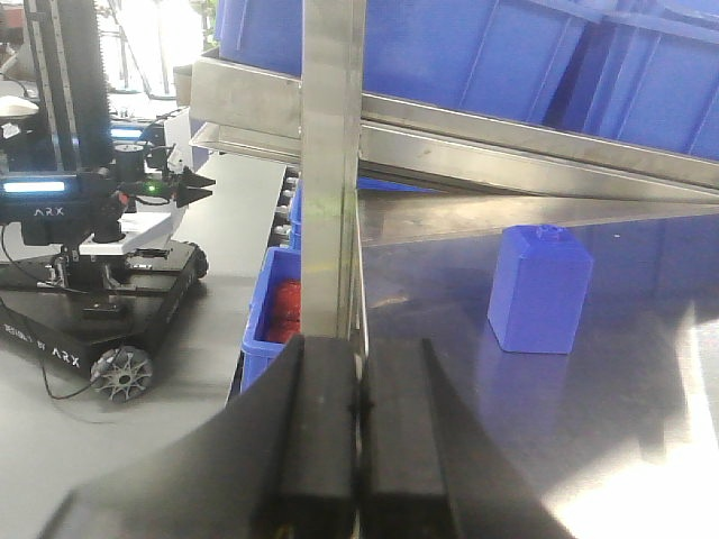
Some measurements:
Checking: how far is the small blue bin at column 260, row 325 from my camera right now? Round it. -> Close to 89 centimeters.
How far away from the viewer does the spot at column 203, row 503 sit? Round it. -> I'd estimate 6 centimeters.
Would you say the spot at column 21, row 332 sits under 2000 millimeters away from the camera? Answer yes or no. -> yes
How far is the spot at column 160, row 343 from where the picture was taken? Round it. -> Roughly 145 centimeters from the viewpoint.
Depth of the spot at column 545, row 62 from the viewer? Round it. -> The depth is 72 centimeters.
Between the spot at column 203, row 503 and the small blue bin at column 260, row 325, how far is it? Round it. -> They're about 85 centimeters apart.
